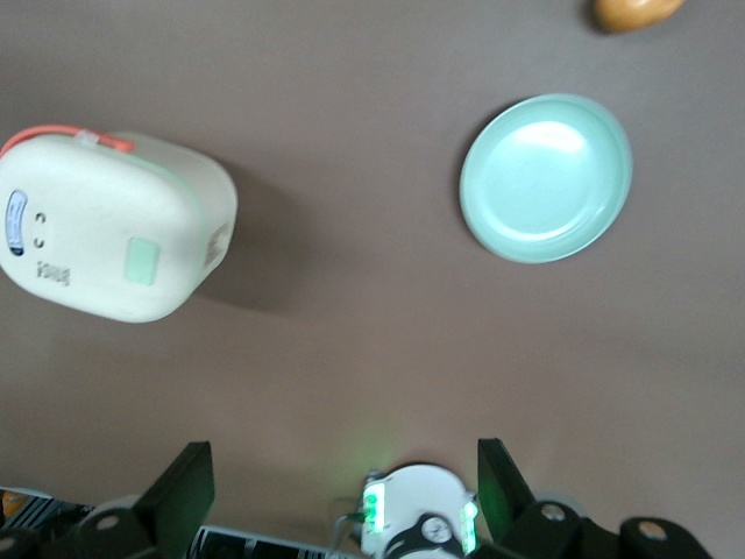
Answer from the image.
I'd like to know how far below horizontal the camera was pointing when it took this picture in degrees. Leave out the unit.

69

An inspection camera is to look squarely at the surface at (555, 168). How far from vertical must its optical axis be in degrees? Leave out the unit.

0

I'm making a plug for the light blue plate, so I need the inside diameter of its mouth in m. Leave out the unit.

0.187

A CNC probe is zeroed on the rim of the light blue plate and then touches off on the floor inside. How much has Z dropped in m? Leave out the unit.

0.015

